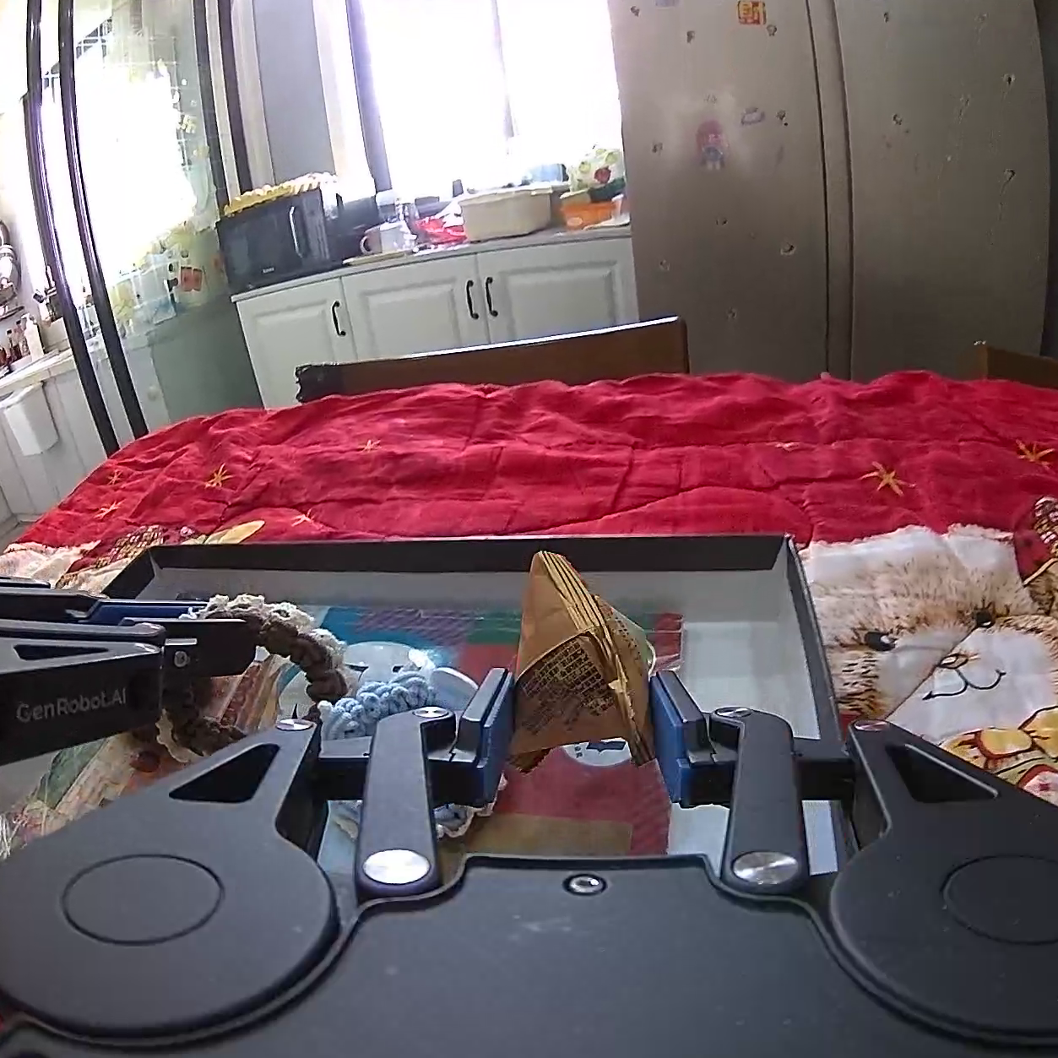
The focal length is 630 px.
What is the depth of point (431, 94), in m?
1.756
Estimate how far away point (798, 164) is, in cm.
101.3
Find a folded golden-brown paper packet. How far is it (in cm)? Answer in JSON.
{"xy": [578, 666], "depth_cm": 13.5}
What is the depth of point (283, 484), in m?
0.412
